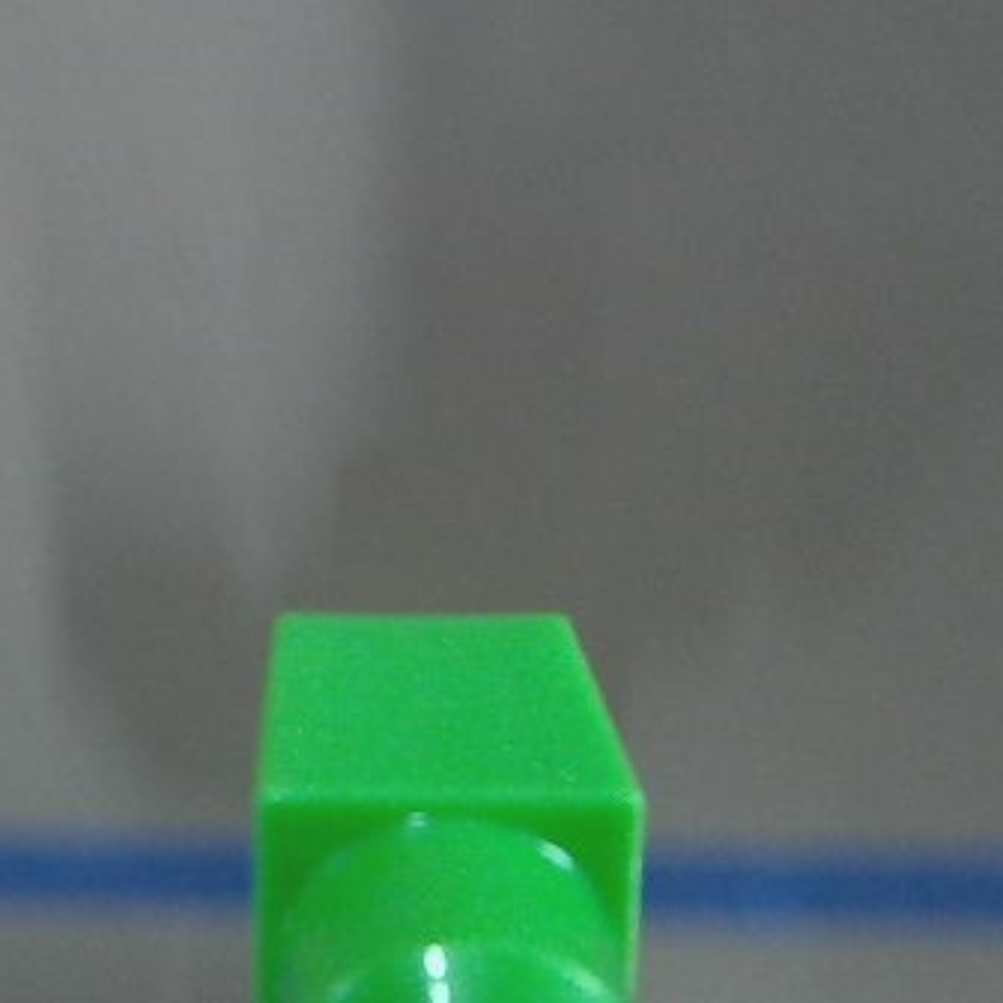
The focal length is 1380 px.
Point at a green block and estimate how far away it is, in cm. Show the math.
Pixel: (446, 864)
Opposite edges: (255, 843), (643, 843)
Size in the image = 643 - 255 = 388 px
Actual size ~ 3.7 cm
Depth = focal length * actual size / size in the image = 1380 * 3.7 / 388 = 13.2 cm
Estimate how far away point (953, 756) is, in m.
0.195
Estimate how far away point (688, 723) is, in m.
0.197
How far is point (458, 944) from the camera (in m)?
0.117
